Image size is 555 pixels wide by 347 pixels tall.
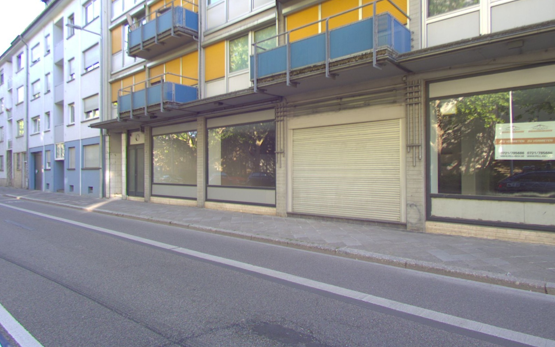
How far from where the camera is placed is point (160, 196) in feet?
49.8

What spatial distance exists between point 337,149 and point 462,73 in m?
3.35

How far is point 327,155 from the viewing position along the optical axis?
9.61m

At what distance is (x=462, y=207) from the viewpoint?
746 cm

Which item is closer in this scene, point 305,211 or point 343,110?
point 343,110

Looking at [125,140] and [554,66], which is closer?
[554,66]

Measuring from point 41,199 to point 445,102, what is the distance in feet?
71.8

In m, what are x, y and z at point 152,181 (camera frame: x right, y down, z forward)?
(-5.70, 0.36, 15.68)

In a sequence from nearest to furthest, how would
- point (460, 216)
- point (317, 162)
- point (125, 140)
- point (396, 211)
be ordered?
point (460, 216) → point (396, 211) → point (317, 162) → point (125, 140)

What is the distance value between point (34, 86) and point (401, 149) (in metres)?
30.4

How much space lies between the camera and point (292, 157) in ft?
34.0

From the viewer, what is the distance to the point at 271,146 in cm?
2208

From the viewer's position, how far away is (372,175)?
8758 mm

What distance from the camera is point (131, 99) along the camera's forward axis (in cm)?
1371

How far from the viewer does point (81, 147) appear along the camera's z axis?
2078 centimetres

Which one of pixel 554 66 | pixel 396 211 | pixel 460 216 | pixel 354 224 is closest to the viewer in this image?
pixel 554 66

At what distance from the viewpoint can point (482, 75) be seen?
283 inches

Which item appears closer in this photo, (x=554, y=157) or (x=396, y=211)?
(x=554, y=157)

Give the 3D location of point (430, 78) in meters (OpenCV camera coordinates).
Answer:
(3.41, -2.08, 7.79)

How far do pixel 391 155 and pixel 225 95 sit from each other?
5368 millimetres

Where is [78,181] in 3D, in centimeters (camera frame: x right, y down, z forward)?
(-1219, 48, 2104)

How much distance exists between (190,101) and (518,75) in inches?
394

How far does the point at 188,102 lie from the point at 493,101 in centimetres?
956
